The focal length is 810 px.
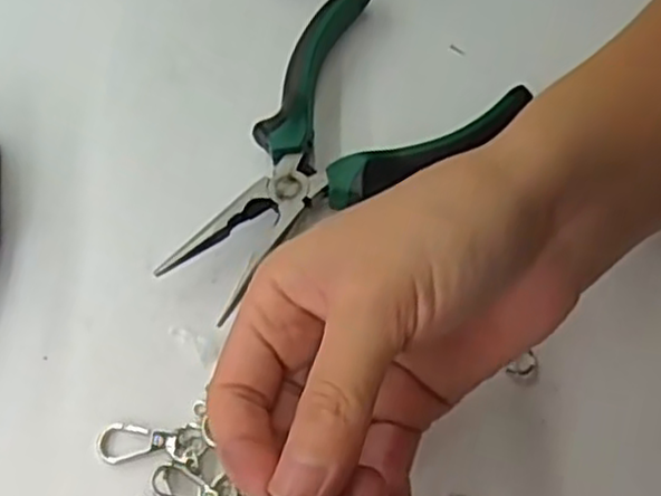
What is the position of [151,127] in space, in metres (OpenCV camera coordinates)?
(-0.076, -0.051, 0.342)

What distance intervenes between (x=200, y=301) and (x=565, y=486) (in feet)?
0.477

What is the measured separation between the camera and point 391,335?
0.206 meters

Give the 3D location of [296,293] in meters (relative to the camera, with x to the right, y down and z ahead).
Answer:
(-0.010, 0.013, 0.232)

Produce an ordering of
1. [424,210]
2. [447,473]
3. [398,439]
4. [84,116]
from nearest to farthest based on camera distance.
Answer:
1. [424,210]
2. [398,439]
3. [447,473]
4. [84,116]

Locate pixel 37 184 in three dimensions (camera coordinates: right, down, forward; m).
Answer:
(-0.121, -0.026, 0.330)

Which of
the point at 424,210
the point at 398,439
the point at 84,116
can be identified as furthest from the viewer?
the point at 84,116

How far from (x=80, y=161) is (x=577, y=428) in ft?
0.725

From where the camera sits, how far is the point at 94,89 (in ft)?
1.150

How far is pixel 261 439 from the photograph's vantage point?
0.718 feet

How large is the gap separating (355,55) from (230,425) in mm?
198

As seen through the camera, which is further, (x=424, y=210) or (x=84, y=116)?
(x=84, y=116)

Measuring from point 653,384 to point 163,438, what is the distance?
6.83 inches

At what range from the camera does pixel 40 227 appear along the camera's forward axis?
1.054 ft

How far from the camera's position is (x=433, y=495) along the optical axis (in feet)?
0.900

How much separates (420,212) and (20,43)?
0.777 ft

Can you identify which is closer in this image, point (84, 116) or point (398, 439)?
point (398, 439)

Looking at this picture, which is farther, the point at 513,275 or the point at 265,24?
the point at 265,24

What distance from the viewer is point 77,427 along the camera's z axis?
0.940 ft

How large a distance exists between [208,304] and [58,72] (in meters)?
0.134

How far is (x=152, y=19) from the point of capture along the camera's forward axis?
0.361 m

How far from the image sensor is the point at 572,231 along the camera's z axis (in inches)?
9.29

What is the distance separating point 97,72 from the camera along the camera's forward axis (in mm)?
353
